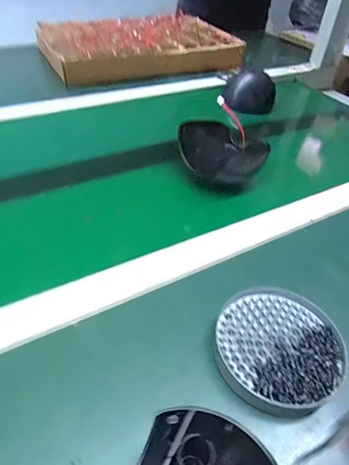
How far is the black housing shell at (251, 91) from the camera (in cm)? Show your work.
Edges: (219, 95), (275, 95)
True size: about 11.8 cm
Size in pixels = 275 - 219 = 56 px
Focal length: about 360 px
Depth = focal length * true size / size in pixels = 360 * 11.8 / 56 = 75.9 cm
